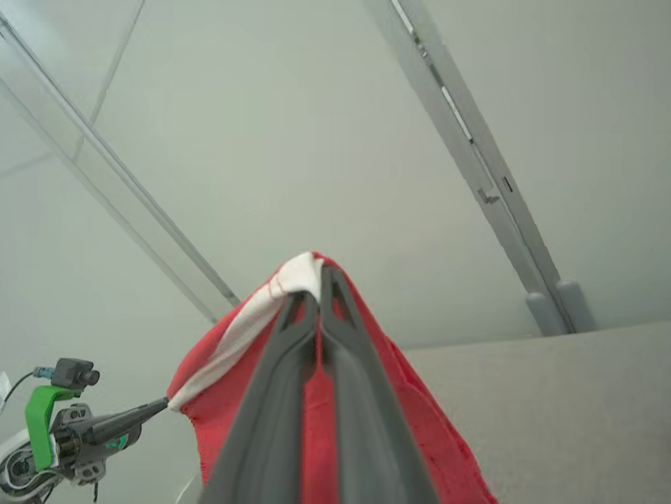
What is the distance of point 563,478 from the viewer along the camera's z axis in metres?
0.276

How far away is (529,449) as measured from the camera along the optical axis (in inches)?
11.98

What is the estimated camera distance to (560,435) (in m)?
0.298

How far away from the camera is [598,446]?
0.906ft

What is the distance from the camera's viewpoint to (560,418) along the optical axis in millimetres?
307

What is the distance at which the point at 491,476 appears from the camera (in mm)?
308

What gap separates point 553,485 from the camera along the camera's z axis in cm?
27.6

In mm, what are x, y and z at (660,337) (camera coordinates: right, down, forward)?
(277, 73, 305)

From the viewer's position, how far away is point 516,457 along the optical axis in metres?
0.306

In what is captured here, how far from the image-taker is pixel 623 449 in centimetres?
26.5

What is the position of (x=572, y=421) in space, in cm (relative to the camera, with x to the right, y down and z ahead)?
(19.9, 14.2, 30.0)
